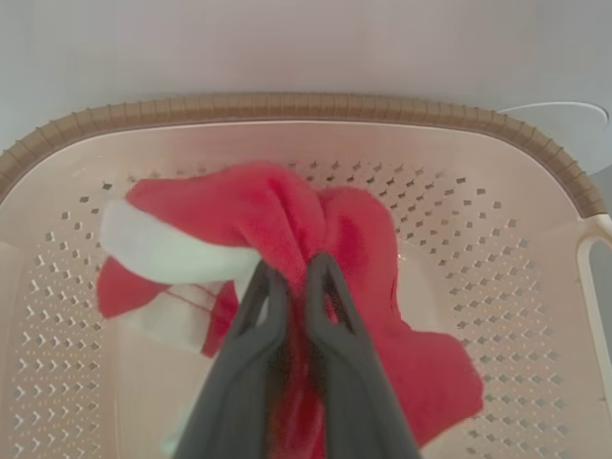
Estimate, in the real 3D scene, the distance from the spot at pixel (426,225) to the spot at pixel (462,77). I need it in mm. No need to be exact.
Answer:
About 90 millimetres
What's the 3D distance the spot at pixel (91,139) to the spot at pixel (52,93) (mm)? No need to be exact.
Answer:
About 25 millimetres
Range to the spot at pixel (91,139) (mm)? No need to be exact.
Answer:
About 202 millimetres
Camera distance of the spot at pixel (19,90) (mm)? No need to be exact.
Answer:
About 184 millimetres
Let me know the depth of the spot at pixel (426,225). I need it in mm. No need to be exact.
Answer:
About 264 millimetres
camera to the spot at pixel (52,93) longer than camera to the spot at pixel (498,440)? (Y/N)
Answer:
N
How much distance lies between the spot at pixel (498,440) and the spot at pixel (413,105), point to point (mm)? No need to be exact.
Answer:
About 168 millimetres
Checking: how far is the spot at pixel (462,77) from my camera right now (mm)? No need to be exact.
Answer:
About 205 millimetres
